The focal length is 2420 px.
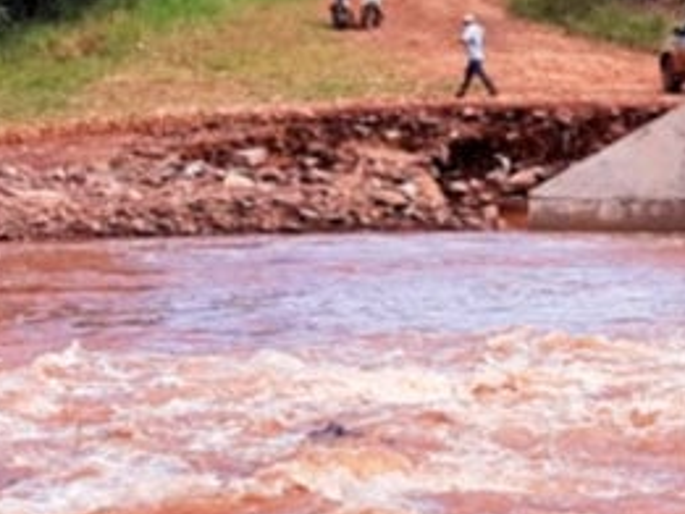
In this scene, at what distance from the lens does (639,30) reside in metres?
46.6

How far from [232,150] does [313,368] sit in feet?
58.0

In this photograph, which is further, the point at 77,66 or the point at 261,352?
the point at 77,66

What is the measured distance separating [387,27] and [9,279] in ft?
74.2

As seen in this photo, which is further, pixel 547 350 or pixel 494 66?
pixel 494 66

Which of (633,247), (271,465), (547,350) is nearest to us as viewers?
(271,465)

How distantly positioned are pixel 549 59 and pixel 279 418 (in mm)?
28284

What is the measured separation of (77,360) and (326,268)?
8.64m

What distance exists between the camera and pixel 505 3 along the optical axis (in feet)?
167

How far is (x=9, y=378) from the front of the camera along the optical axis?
1745 centimetres

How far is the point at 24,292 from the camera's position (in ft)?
80.6

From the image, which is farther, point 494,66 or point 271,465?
point 494,66

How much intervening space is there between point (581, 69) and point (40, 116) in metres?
9.41

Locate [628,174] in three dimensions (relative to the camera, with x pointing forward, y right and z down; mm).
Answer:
(32052, 3783, -1093)

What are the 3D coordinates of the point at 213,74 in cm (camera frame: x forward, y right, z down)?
(4206, -223, -316)

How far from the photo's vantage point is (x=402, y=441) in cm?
1387

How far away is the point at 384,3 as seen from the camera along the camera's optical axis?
5106 cm

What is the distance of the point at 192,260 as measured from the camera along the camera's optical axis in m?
27.9

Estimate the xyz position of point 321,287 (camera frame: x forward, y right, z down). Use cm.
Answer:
(2469, -21, 31)

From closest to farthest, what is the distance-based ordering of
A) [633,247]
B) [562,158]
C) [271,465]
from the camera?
[271,465] → [633,247] → [562,158]

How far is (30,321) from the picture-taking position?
21827mm

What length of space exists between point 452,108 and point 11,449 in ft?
72.0

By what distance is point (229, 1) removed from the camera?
5021 cm
